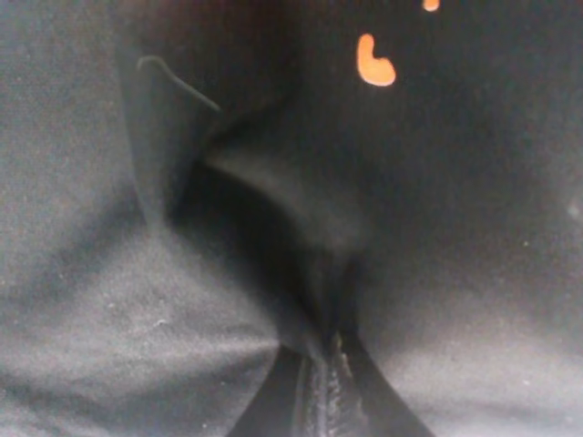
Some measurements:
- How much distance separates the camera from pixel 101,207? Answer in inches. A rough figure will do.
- 5 in
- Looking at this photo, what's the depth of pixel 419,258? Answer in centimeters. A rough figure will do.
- 12 cm
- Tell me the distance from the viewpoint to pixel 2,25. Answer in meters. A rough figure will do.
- 0.10 m
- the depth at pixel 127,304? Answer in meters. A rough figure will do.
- 0.13 m
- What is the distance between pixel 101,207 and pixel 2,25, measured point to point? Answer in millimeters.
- 40 mm
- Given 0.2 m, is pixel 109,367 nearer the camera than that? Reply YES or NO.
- YES
